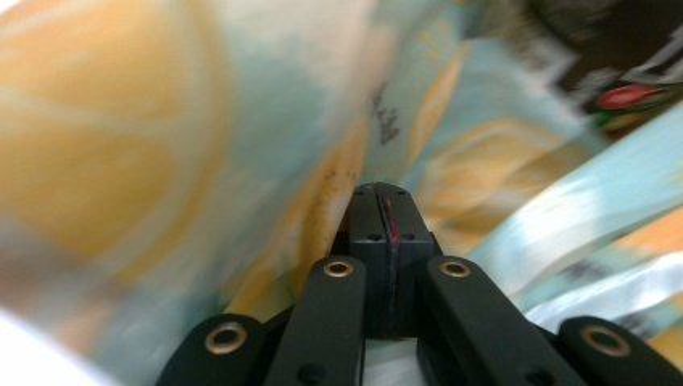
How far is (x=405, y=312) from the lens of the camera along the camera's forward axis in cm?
8.3

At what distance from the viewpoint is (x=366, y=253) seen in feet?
0.274
